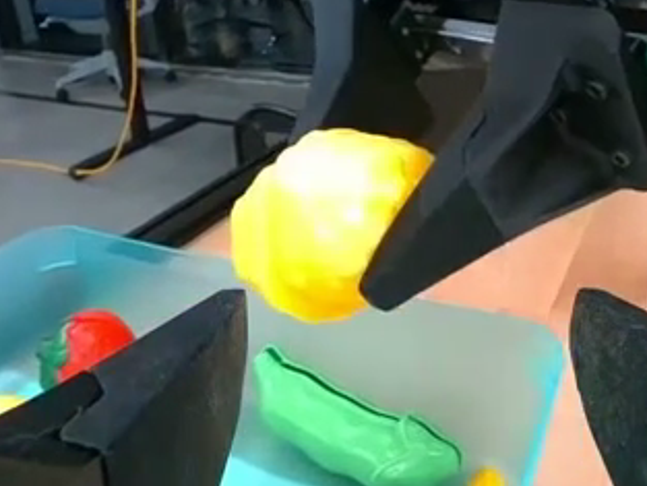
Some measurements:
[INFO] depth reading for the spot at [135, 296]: 0.330 m
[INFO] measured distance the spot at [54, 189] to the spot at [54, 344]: 2.688 m
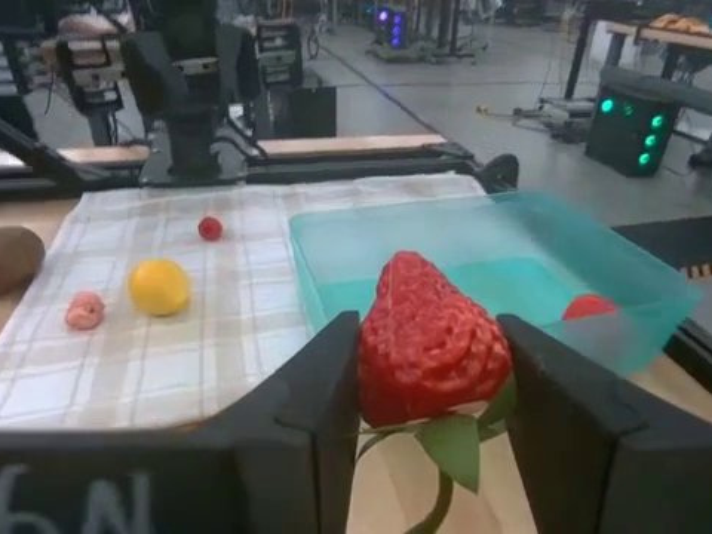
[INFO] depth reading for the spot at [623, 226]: 2.460 m
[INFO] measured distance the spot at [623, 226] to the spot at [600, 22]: 2.029 m
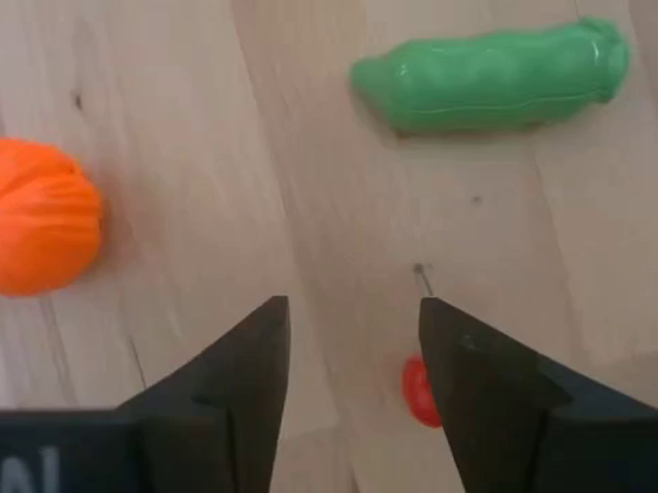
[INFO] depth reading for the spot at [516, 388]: 0.070 m
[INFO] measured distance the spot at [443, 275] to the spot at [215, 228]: 0.088 m
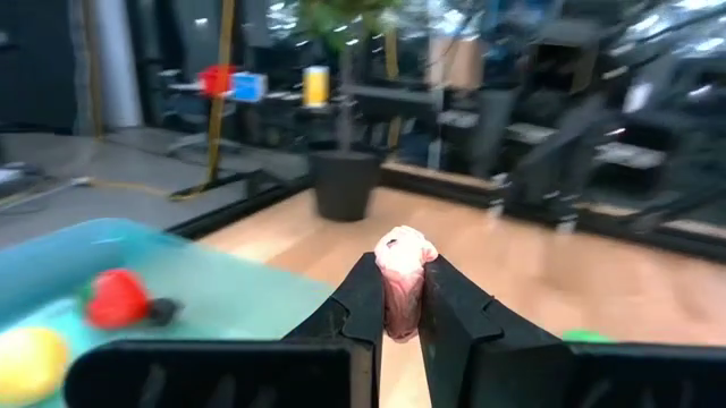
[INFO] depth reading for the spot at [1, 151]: 3.008 m
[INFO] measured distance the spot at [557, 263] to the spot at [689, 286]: 0.151 m
